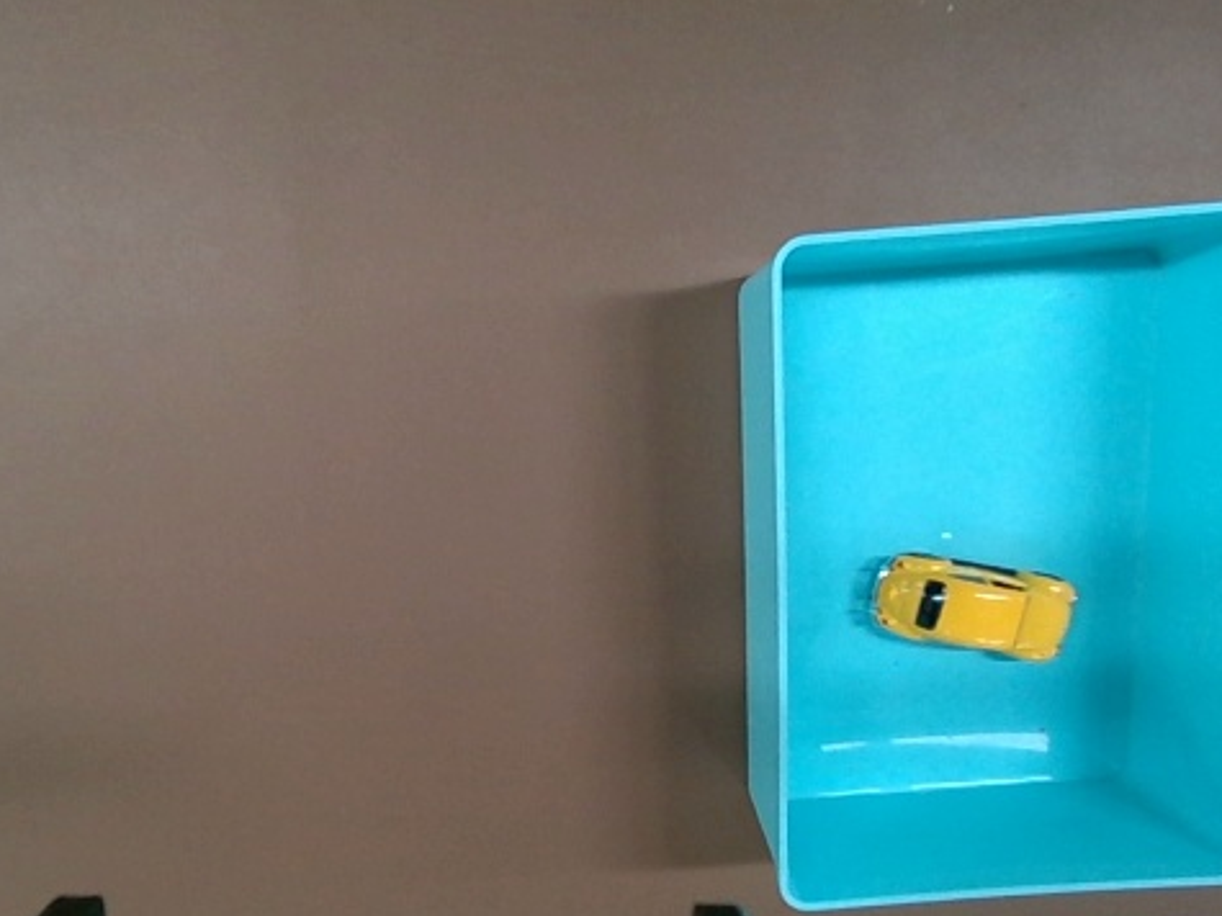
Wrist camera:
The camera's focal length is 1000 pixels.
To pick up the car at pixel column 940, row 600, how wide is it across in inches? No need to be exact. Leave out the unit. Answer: 2
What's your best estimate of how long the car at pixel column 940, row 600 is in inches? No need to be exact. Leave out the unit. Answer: 4
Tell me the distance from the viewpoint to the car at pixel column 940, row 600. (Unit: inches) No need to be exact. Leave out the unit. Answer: 21
